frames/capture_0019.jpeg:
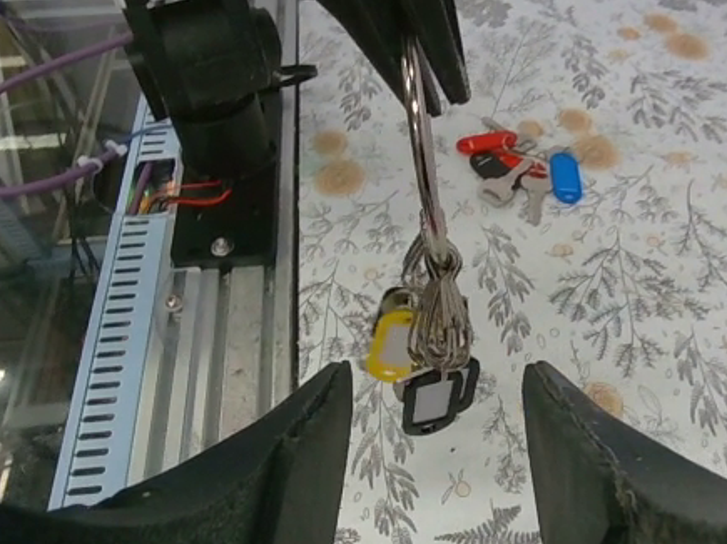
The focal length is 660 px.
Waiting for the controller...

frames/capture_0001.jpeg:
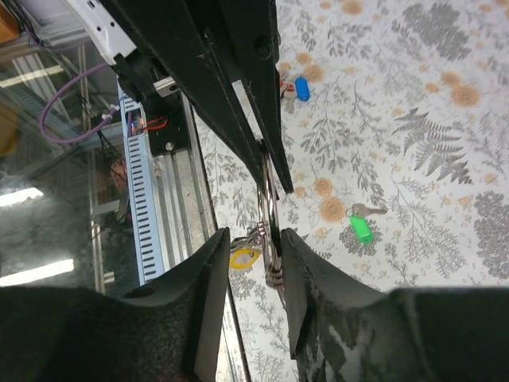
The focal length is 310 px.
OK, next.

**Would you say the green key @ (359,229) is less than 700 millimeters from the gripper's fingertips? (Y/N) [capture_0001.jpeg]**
Y

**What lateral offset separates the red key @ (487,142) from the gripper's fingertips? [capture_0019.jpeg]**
Estimate: 35 millimeters right.

